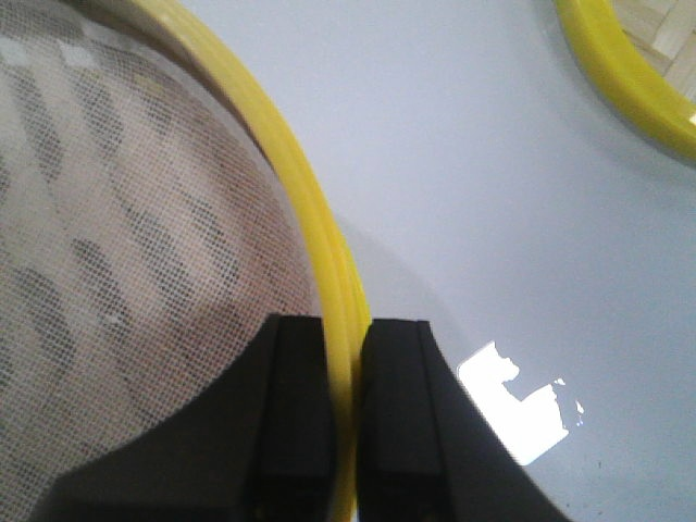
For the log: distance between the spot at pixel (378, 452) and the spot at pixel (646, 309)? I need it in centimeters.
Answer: Somewhere around 22.2 cm.
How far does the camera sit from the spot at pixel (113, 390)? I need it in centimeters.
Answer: About 14.3 cm.
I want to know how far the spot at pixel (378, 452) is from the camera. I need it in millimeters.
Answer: The camera is 75 mm from the spot at pixel (378, 452).
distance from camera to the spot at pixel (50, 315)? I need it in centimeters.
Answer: Looks like 14.6 cm.
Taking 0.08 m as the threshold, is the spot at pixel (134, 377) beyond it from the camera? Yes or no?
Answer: yes
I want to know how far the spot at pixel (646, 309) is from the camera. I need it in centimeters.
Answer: Its depth is about 25.1 cm.
